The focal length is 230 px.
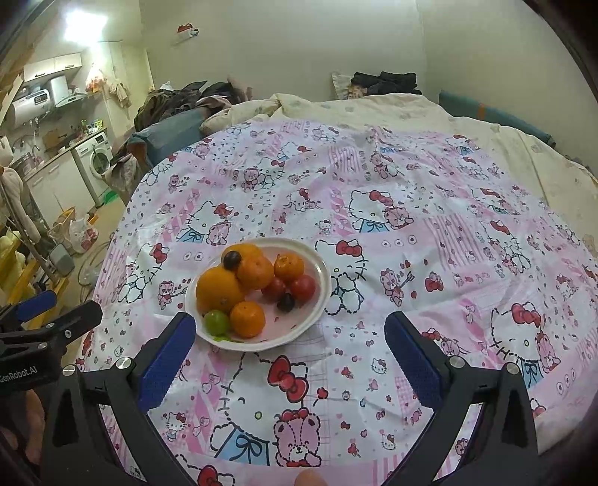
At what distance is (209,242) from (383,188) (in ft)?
1.188

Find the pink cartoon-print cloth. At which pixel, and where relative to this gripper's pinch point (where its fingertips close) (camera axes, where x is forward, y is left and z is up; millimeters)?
(430, 232), offset (187, -222, 63)

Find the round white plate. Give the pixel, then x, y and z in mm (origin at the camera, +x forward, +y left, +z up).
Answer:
[318, 295], at (281, -36, -58)

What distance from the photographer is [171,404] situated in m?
0.190

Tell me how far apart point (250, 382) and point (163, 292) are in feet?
0.621

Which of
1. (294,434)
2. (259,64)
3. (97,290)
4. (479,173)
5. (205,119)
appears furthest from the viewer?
(259,64)

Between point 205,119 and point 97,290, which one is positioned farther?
point 205,119

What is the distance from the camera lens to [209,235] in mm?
402

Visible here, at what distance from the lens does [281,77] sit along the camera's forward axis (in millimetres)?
1274

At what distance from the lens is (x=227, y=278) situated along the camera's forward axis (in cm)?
27.1

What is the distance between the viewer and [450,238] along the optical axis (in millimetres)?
305

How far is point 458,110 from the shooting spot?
87.0cm

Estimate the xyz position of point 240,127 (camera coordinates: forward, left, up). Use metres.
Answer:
(0.730, 0.176, 0.433)

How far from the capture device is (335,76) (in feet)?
4.094

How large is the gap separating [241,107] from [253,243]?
0.822m

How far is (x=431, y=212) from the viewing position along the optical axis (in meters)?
0.336

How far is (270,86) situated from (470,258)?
159.2cm

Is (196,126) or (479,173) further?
(196,126)

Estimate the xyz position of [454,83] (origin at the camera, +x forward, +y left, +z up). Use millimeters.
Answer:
(959, -1134, 1137)
